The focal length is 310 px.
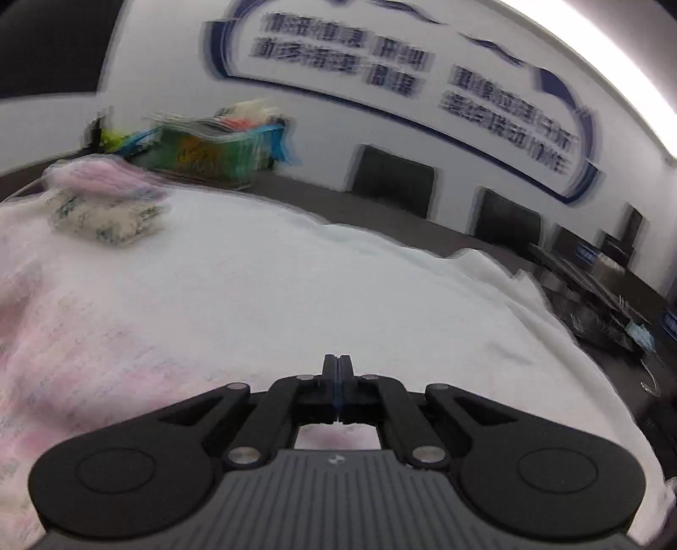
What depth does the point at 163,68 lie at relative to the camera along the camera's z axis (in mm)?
2030

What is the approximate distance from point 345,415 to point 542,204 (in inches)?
129.25

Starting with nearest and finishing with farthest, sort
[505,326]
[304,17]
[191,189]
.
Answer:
1. [505,326]
2. [191,189]
3. [304,17]

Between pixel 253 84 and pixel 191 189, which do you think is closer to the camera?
pixel 191 189

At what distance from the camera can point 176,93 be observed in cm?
216.5

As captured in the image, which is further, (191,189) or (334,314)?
(191,189)

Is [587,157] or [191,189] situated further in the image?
[587,157]

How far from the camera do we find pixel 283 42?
6.604 feet

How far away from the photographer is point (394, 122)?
232.5 cm

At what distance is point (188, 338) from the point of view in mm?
250

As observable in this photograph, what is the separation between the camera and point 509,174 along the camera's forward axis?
2.45m

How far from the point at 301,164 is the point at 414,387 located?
251.7 cm

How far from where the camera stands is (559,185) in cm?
242.8

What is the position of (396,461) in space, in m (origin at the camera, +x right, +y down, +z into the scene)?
(0.012, 0.035, 0.054)

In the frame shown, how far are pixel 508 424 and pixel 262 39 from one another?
115.76 inches

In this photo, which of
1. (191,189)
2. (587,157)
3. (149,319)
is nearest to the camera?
(149,319)

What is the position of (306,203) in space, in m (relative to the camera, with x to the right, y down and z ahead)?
(-0.073, -0.195, 0.727)

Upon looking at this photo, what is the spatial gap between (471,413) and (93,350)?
0.27m

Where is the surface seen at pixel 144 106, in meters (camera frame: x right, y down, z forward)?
(-1.803, -1.669, 2.151)

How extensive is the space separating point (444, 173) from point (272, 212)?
7.686 ft

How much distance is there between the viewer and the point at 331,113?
231.0 cm

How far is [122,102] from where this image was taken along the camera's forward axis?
191.4 centimetres

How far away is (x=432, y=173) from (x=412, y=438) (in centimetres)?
176.7
